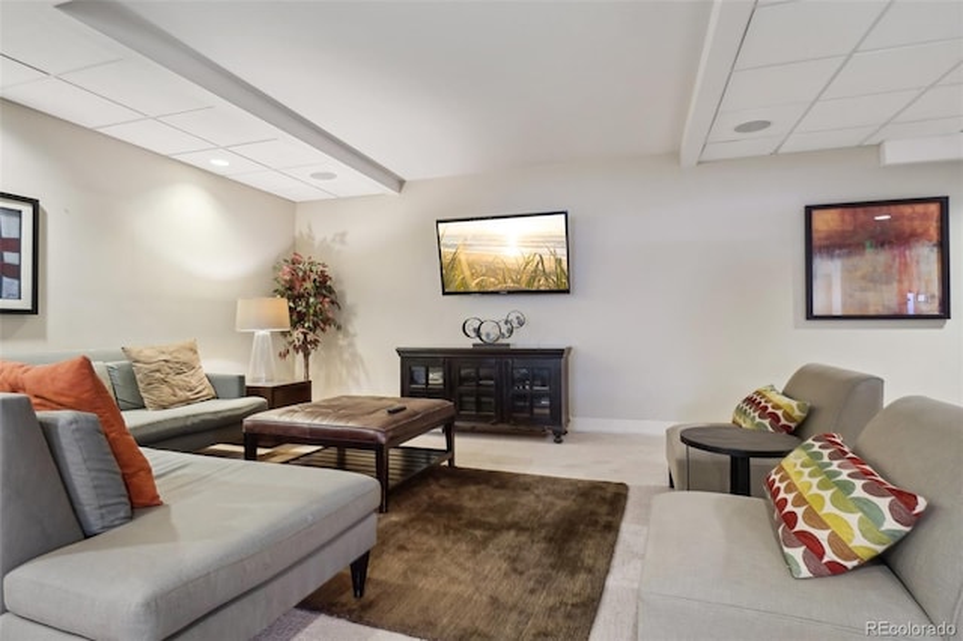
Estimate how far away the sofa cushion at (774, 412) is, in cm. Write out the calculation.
Opposite edges: (735, 406), (807, 416)
Physical size ≈ 37.3 cm
Apparent size = sqrt((807 - 735)^2 + (416 - 406)^2) = 73 px
Focal length ≈ 510 px
Depth = focal length * physical size / apparent size = 510 * 37.3 / 73 = 260.6 cm
